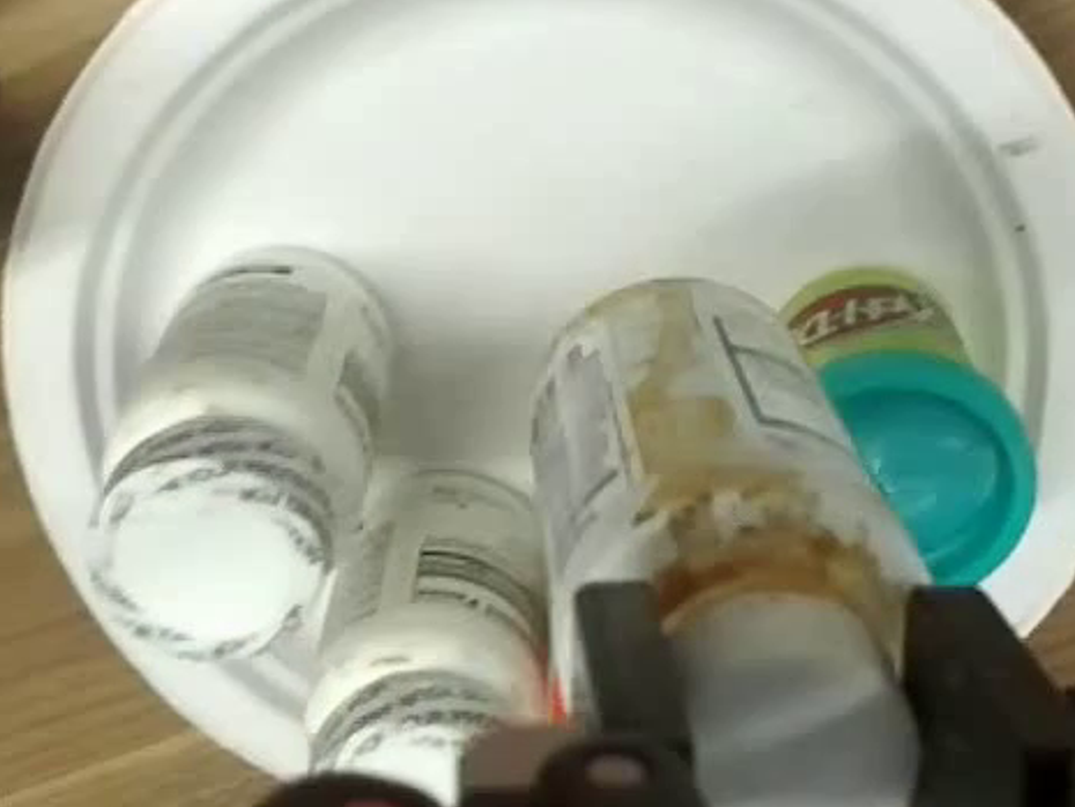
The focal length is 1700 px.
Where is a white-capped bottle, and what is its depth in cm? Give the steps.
Location: (253, 412)
Opposite edges: (127, 405), (356, 499)
Apparent span = √((356 - 127)² + (499 - 405)²) = 248 px
Actual span ≈ 4.2 cm
Distance from the camera = focal length × actual span / apparent span = 1700 × 4.2 / 248 = 28.8 cm
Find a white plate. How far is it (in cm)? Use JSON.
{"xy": [560, 65], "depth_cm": 31.5}
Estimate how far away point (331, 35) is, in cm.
30.9
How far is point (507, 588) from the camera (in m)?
0.33
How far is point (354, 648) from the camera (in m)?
0.31
